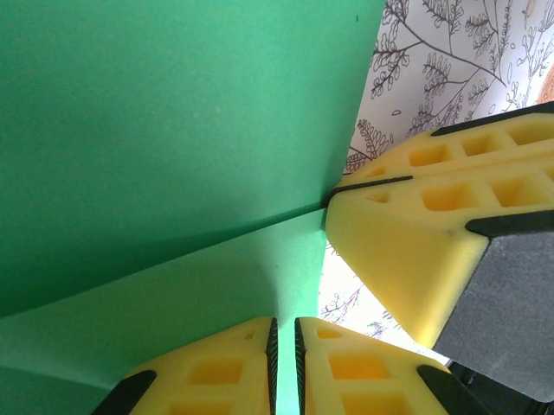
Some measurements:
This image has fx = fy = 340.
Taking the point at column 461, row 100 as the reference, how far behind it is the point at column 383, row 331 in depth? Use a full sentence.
The additional distance from the camera to the point at column 383, row 331, beyond the point at column 461, row 100, is 3.9 cm.

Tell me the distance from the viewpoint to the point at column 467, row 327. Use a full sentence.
In this image, the depth of the point at column 467, row 327 is roughly 7.1 cm.

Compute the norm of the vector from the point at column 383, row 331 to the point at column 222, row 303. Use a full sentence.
In the real scene, the point at column 383, row 331 and the point at column 222, row 303 are separated by 11.6 cm, point to point.

